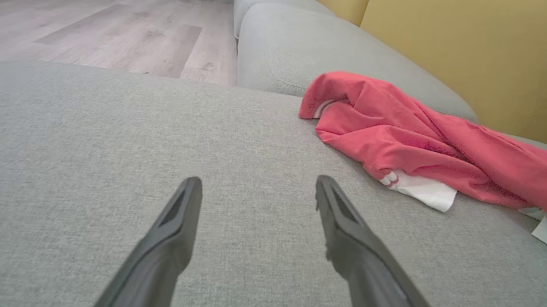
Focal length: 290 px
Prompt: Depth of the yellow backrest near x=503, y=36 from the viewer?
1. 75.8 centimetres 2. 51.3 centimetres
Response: 1.

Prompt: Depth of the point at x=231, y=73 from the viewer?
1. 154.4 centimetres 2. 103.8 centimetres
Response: 1.

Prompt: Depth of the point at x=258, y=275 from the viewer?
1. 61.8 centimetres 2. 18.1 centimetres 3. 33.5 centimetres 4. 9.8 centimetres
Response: 2.

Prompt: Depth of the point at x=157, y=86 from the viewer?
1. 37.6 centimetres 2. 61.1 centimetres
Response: 1.

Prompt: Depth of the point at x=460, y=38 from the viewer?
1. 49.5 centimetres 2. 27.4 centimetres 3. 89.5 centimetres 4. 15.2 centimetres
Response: 3.

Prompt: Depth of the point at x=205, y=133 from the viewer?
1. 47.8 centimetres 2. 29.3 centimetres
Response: 2.

